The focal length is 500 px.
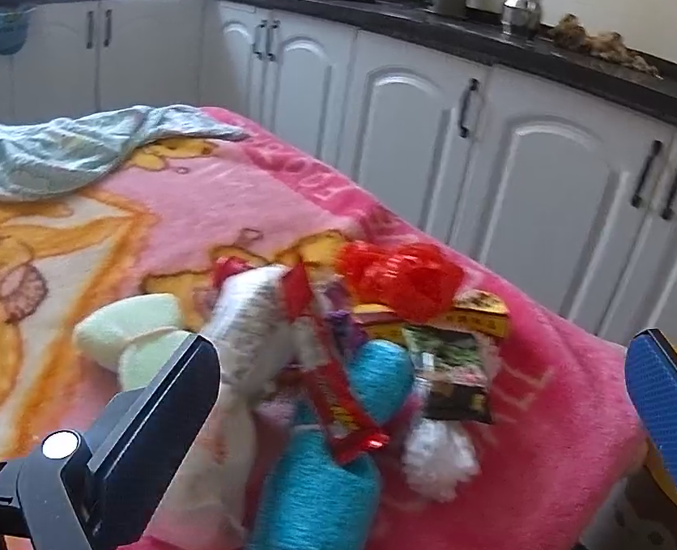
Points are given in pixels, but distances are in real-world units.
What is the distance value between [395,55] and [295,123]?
0.441 metres

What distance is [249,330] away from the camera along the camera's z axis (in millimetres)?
267

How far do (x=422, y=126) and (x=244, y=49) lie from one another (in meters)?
0.778

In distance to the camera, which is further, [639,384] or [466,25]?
[466,25]

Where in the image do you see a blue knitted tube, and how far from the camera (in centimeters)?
[311,535], 20.3 centimeters

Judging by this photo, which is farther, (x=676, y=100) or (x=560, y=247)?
(x=560, y=247)

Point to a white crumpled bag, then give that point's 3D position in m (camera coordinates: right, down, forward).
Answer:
(247,331), at (-0.049, 0.031, 0.266)

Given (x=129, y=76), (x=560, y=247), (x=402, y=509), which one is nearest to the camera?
(x=402, y=509)

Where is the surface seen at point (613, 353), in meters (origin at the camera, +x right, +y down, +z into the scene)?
(0.232, 0.074, 0.380)

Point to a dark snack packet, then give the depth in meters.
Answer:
(453,373), 0.293 meters

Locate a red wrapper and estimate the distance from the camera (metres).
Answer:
[334,406], 0.254 metres

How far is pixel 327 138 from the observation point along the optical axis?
4.398 ft

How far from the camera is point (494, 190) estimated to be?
0.996 metres

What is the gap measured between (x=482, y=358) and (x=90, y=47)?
1.650m

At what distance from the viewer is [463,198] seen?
1060 millimetres

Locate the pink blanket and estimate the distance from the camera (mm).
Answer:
(10, 307), 342 mm

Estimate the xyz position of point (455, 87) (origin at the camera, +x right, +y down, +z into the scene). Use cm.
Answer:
(24.3, -39.6, 98.1)

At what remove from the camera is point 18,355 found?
30.5 centimetres

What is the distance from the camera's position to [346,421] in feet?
0.823

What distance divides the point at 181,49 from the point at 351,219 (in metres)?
1.504

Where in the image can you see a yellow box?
[482, 316]

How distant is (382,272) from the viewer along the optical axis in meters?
0.350

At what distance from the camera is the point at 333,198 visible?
566 millimetres
